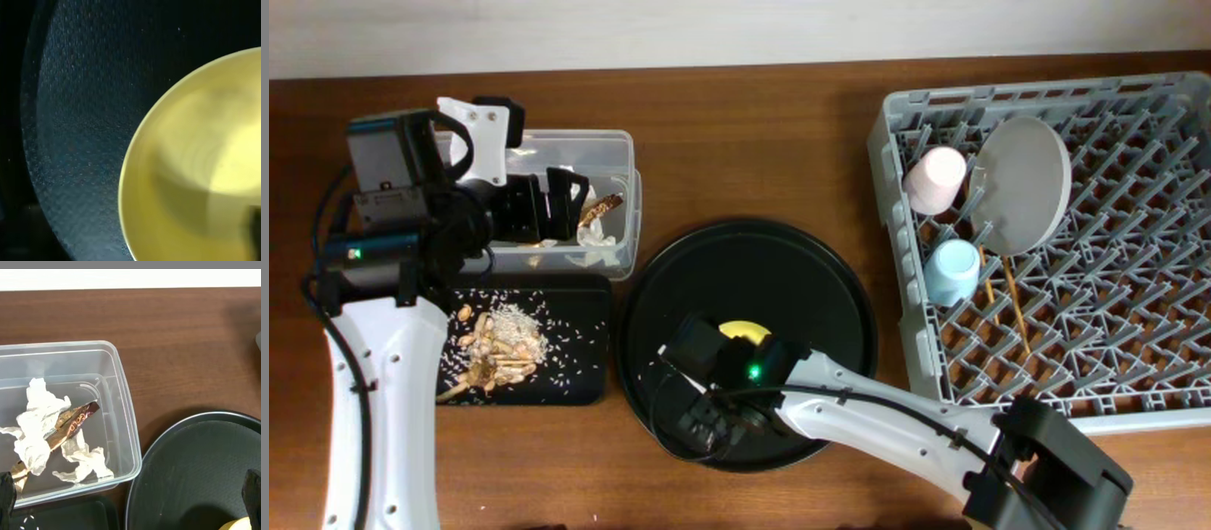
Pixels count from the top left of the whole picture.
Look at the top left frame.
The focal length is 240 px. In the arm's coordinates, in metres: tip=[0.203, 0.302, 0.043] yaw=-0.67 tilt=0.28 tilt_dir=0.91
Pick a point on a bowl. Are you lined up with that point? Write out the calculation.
Bowl: pixel (240, 145)
Where the gripper would land: (143, 181)
Error right in the picture ≈ 0.054 m
Error up in the picture ≈ 0.021 m
Picture right, in the arm's axes = (cos(yaw), sin(yaw)) = (cos(-0.67), sin(-0.67)) = (0.784, -0.621)
Picture up, in the arm's axes = (-sin(yaw), cos(yaw)) = (0.621, 0.784)
Move = error right * picture right + error up * picture up = 0.054 * (0.784, -0.621) + 0.021 * (0.621, 0.784) = (0.055, -0.017) m
Goal = tip + move = (0.203, 0.302) + (0.055, -0.017) = (0.258, 0.285) m
Length of the move = sqrt(0.055^2 + (-0.017)^2) = 0.058 m
Lined up (within 0.02 m)? 0.058 >= 0.02, so no
